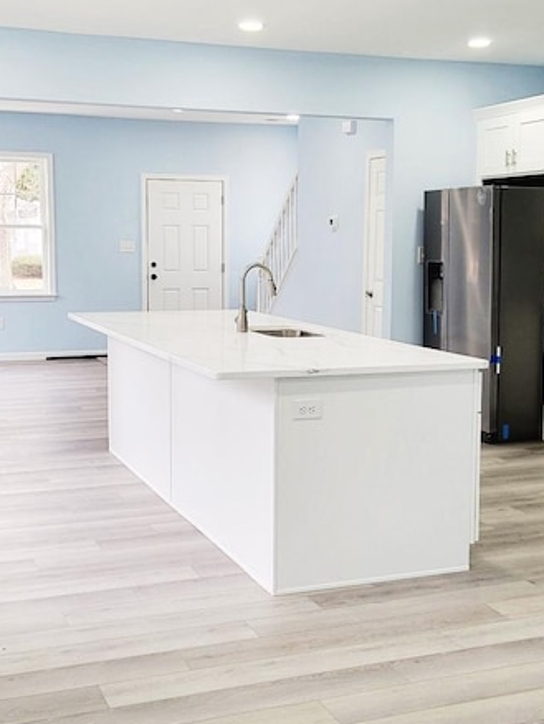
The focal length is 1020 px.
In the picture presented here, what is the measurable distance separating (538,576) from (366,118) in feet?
12.7

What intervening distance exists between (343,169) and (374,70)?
204 cm

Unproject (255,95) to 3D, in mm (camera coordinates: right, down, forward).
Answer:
(-108, -1761, 6670)

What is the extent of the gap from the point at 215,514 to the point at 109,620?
3.10 ft

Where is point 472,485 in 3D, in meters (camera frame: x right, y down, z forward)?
(0.79, 0.48, 3.98)

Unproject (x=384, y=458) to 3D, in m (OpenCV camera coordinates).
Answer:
(0.43, 0.36, 3.83)

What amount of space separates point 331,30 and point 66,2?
158 centimetres

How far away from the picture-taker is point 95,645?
3.29m

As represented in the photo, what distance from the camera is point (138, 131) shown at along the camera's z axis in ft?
34.9

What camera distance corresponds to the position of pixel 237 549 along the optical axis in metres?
4.09

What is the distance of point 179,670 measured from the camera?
3094 mm

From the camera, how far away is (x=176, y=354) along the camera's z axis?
4063mm

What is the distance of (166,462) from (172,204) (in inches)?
246

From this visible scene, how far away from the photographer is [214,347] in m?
4.27

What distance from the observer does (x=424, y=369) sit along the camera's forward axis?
3768 mm

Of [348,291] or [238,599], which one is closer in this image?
[238,599]

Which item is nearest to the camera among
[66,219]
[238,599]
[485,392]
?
[238,599]

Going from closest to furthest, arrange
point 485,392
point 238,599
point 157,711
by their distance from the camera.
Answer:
point 157,711 < point 238,599 < point 485,392

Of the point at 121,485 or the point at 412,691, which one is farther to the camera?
the point at 121,485

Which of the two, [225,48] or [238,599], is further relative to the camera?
[225,48]

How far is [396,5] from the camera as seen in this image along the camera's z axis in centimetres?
531

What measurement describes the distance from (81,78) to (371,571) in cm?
385

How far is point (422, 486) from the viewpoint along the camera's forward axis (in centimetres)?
391
